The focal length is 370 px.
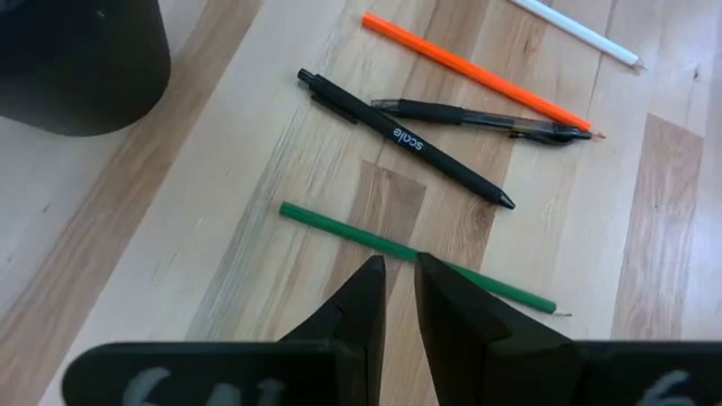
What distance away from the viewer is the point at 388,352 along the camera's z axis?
189mm

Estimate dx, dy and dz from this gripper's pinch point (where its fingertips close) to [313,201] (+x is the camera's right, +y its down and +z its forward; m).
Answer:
(-0.038, -0.022, 0.090)

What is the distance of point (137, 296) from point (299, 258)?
0.08 meters

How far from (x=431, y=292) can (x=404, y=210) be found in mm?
124

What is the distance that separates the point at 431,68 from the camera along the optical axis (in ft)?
0.76

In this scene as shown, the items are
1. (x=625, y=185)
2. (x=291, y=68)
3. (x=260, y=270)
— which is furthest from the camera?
(x=625, y=185)

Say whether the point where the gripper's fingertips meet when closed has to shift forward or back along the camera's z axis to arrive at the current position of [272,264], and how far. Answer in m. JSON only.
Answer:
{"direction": "forward", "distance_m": 0.079}

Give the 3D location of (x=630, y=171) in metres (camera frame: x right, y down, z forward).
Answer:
(0.176, -0.023, 0.240)

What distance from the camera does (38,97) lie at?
133mm

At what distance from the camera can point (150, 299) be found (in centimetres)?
17.5

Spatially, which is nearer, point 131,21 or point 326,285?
point 131,21

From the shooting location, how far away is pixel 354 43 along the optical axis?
8.89 inches

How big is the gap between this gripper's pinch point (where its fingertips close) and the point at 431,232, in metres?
0.10

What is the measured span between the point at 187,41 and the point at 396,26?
124mm

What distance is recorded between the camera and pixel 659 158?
24.7cm

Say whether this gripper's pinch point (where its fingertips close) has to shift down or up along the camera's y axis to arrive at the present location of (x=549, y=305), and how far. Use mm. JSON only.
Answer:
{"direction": "down", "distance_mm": 37}

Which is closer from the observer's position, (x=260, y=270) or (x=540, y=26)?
(x=260, y=270)

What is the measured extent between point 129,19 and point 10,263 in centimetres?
12.8

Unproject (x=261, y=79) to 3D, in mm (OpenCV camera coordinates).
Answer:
(-60, -73, 210)

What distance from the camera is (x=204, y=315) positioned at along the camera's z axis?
0.583 ft

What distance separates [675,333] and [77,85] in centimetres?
33.2

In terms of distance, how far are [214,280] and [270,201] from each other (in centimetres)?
4.8

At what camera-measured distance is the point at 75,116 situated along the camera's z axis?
159 millimetres

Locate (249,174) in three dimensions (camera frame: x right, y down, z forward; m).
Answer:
(-0.062, -0.017, 0.197)

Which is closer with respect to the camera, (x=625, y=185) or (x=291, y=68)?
(x=291, y=68)

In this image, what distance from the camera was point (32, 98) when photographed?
0.431 feet

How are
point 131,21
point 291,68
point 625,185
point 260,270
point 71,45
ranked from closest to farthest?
point 71,45
point 131,21
point 260,270
point 291,68
point 625,185
